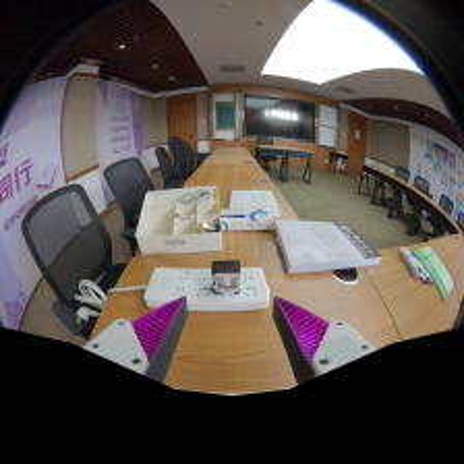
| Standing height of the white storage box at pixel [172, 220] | 4.1 inches. |
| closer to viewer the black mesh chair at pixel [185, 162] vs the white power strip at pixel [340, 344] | The white power strip. |
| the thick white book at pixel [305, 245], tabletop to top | 1.2 inches. |
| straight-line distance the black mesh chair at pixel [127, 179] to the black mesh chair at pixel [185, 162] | 52.3 inches. |
